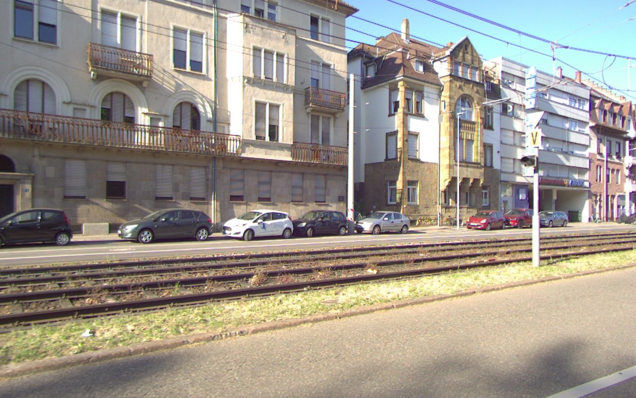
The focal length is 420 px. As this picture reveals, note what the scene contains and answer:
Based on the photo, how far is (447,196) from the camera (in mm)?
38770

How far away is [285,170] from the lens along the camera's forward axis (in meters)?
28.2

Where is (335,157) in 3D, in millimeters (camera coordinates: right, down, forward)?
(1228, -2909, 30857)

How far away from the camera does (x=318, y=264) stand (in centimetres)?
1001

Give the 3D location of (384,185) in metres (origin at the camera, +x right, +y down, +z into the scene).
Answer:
(5.62, -1.13, 36.60)

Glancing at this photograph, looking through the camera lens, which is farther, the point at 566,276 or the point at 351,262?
the point at 351,262

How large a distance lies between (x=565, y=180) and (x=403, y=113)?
28.2 metres

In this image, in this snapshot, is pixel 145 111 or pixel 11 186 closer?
pixel 11 186

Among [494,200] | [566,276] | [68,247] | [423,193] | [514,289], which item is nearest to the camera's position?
[514,289]

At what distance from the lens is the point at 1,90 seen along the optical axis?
18480 mm

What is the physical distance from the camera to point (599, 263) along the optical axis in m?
10.8

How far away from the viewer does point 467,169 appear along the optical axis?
128 ft

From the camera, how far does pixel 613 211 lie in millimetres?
61789

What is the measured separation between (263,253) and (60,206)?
13312mm

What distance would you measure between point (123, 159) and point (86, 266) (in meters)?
13.9

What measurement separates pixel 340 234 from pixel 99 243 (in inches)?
471

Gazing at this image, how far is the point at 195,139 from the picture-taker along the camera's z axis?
77.6 ft

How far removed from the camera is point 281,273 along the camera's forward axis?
9309 mm

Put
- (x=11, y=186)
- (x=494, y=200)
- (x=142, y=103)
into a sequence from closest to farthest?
(x=11, y=186)
(x=142, y=103)
(x=494, y=200)

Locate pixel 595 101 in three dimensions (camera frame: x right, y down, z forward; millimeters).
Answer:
(35630, -12091, 57643)

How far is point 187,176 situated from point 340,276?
57.9 feet

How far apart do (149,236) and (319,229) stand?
34.2 ft

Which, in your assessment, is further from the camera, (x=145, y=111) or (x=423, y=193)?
(x=423, y=193)
